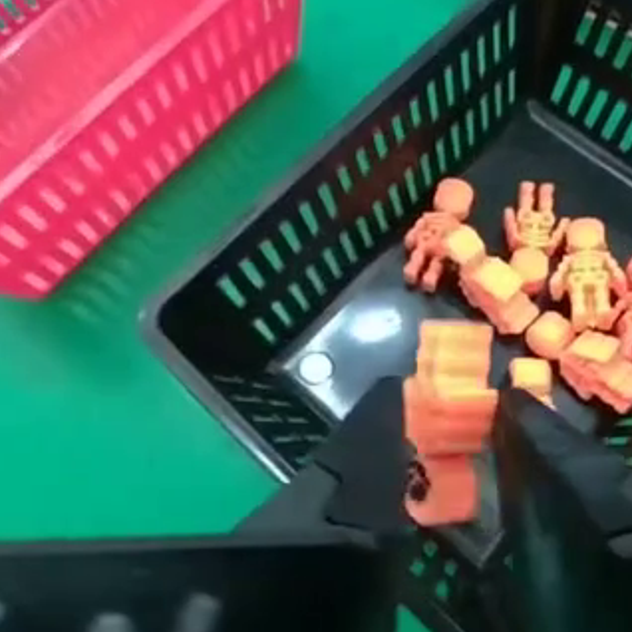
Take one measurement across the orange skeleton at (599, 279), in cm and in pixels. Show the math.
Actual size ≈ 1.8 cm
Opposite edges: (560, 266), (622, 287)
Size in pixels = √((622 - 560)² + (287 - 266)²) = 65 px
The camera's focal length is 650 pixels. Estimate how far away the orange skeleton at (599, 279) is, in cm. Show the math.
Depth = focal length · actual size / size in pixels = 650 · 1.8 / 65 = 18.0 cm
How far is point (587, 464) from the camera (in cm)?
7.6
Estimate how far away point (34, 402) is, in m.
0.20
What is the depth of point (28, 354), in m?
0.20
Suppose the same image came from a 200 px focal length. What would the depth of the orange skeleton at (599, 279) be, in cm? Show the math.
Depth = focal length · actual size / size in pixels = 200 · 1.8 / 65 = 5.5 cm
